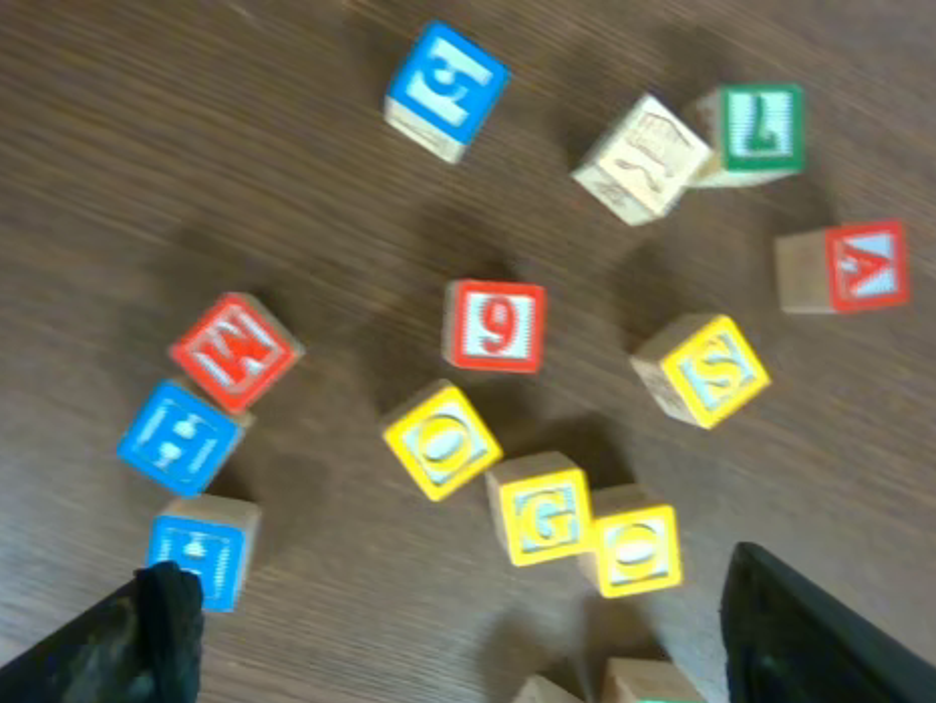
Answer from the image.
When shrinking the frame from the right edge only, which survives the crop longest, the green-faced cube seen at <749, 117> or the yellow cube seen at <441, 442>?

The yellow cube.

If fog creeps into the image from the top edge, which of the yellow cube seen at <441, 442> or the green-faced cube seen at <749, 117> is swallowed first?

The green-faced cube.

From the camera's view, would pushing the yellow cube seen at <441, 442> on its left side make it slide toward the green-faced cube seen at <749, 117>?

Yes.

